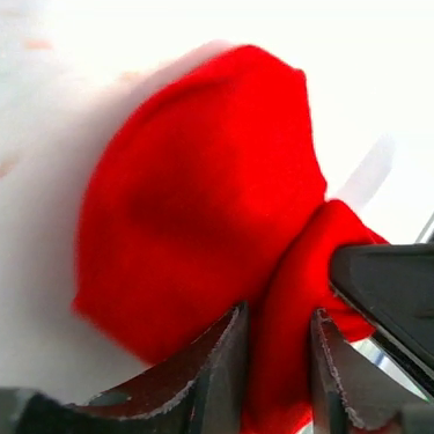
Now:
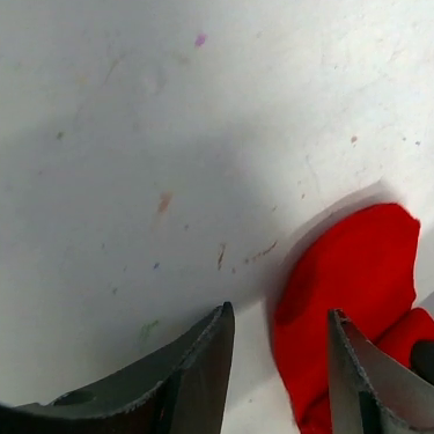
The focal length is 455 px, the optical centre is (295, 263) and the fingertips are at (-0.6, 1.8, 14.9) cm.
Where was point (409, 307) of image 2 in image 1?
[321, 200]
